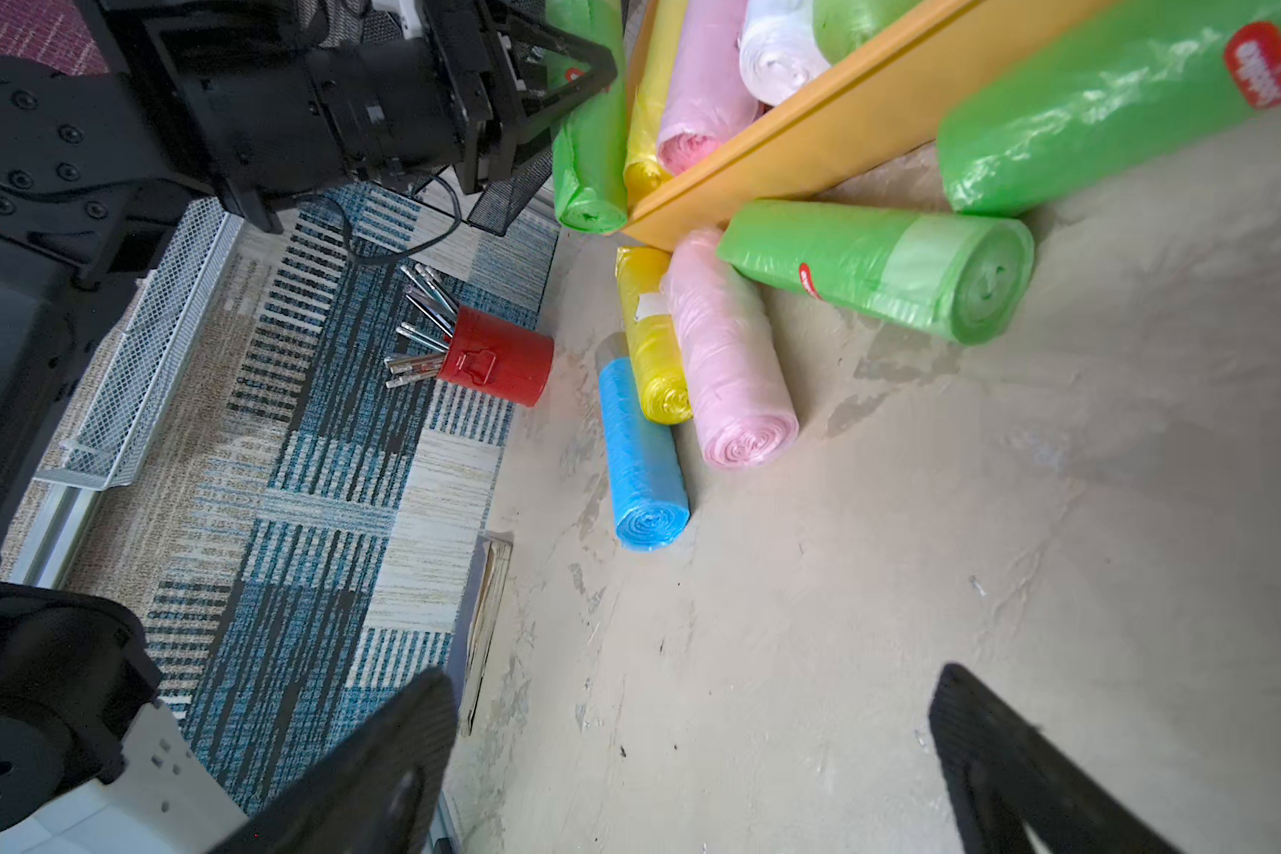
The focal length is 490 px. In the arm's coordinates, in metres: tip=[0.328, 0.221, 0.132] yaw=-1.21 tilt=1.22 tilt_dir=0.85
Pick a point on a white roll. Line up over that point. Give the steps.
White roll: at (783, 60)
Where the gripper would land: (986, 703)
Error right in the picture ≈ 0.014 m (as if seen from straight overhead; perspective puts the point's pixel left of the landing spot)
Error up in the picture ≈ 0.235 m
Picture right, in the arm's axes = (cos(yaw), sin(yaw)) = (cos(-1.21), sin(-1.21)) = (0.353, -0.936)
Picture up, in the arm's axes = (-sin(yaw), cos(yaw)) = (0.936, 0.353)
Move = error right · picture right + error up · picture up = 0.014 · (0.353, -0.936) + 0.235 · (0.936, 0.353) = (0.225, 0.070) m
Goal = tip + move = (0.328, 0.221) + (0.225, 0.070) = (0.553, 0.291) m
Length of the move = √(0.225² + 0.070²) = 0.236 m
Already lined up (within 0.02 m)? 0.236 ≥ 0.02, so no
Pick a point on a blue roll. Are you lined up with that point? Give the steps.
Blue roll: at (647, 493)
Where the gripper would land: (986, 703)
Error right in the picture ≈ -0.153 m
Error up in the picture ≈ 0.102 m
Picture right, in the arm's axes = (cos(yaw), sin(yaw)) = (cos(-1.21), sin(-1.21)) = (0.353, -0.936)
Picture up, in the arm's axes = (-sin(yaw), cos(yaw)) = (0.936, 0.353)
Move = error right · picture right + error up · picture up = -0.153 · (0.353, -0.936) + 0.102 · (0.936, 0.353) = (0.041, 0.179) m
Goal = tip + move = (0.328, 0.221) + (0.041, 0.179) = (0.369, 0.400) m
Length of the move = √(0.041² + 0.179²) = 0.184 m
Lined up (within 0.02 m)? 0.184 ≥ 0.02, so no
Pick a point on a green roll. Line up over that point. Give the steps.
Green roll: at (934, 273)
Where the gripper would land: (986, 703)
Error right in the picture ≈ 0.037 m (as if seen from straight overhead; perspective puts the point's pixel left of the landing spot)
Error up in the picture ≈ 0.120 m
Picture right, in the arm's axes = (cos(yaw), sin(yaw)) = (cos(-1.21), sin(-1.21)) = (0.353, -0.936)
Picture up, in the arm's axes = (-sin(yaw), cos(yaw)) = (0.936, 0.353)
Move = error right · picture right + error up · picture up = 0.037 · (0.353, -0.936) + 0.120 · (0.936, 0.353) = (0.125, 0.008) m
Goal = tip + move = (0.328, 0.221) + (0.125, 0.008) = (0.453, 0.229) m
Length of the move = √(0.125² + 0.008²) = 0.125 m
Already lined up (within 0.02 m)? 0.125 ≥ 0.02, so no
